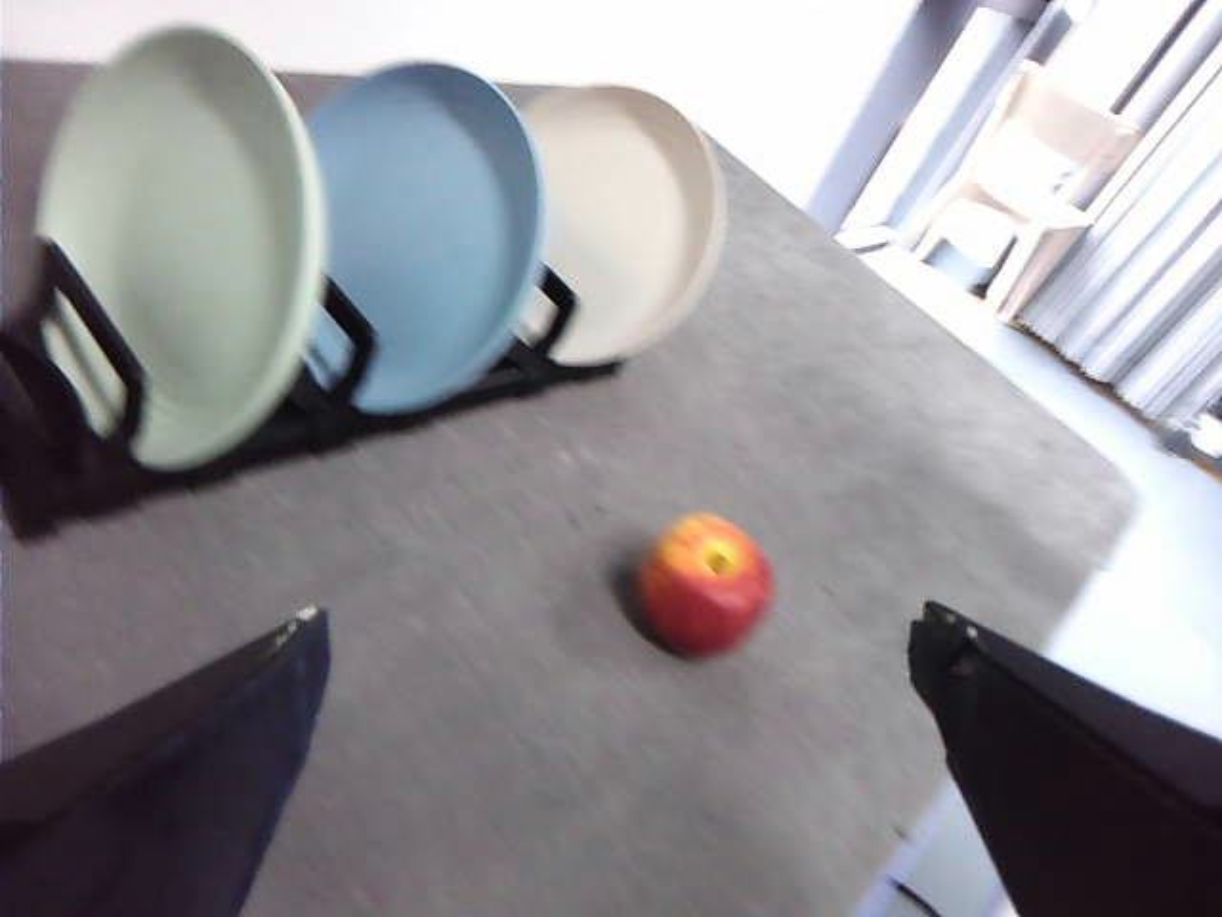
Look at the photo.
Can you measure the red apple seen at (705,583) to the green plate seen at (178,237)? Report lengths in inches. 12.7
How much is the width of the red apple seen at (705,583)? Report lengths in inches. 2.8
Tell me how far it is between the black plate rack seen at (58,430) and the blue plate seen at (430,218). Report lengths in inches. 8.9
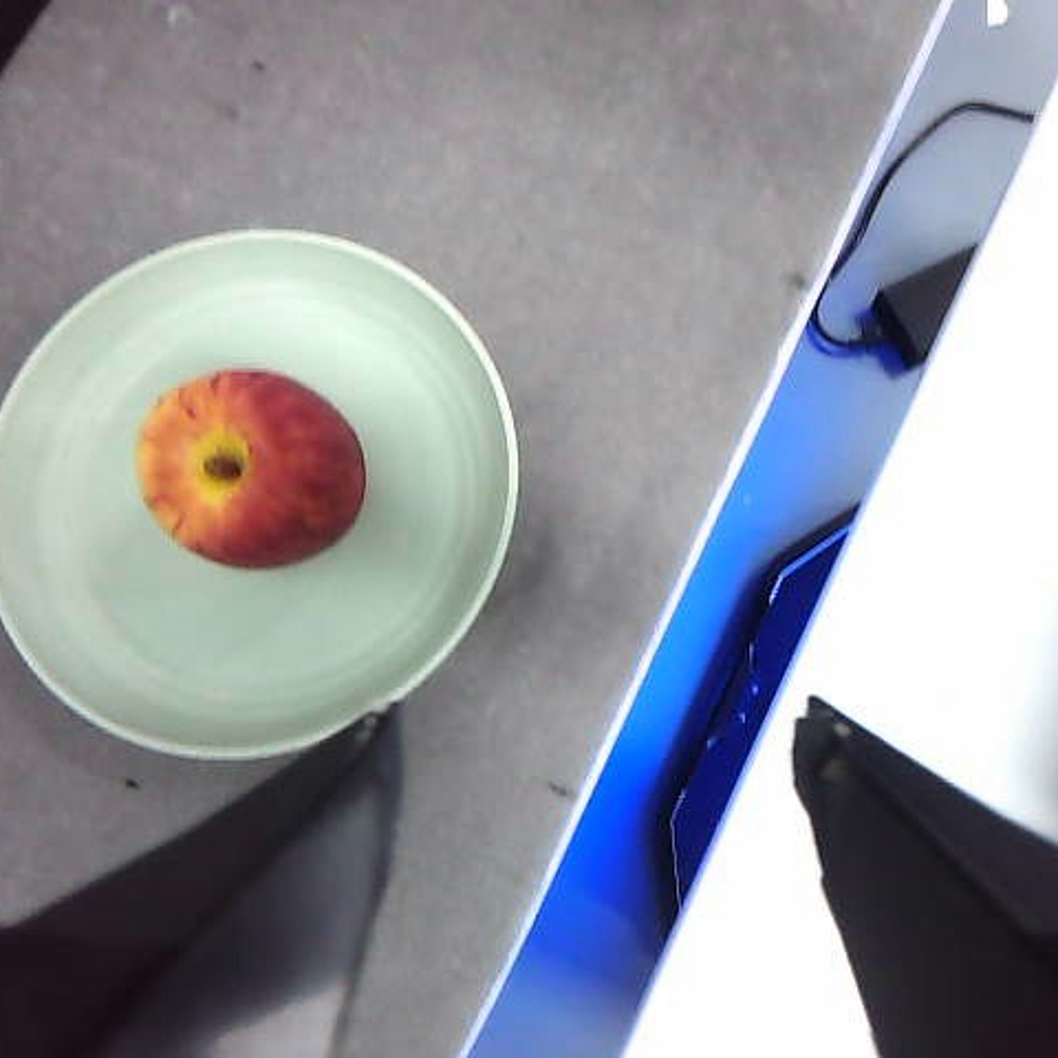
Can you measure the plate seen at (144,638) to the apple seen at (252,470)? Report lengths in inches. 3.8
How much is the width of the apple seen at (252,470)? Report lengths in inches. 3.0
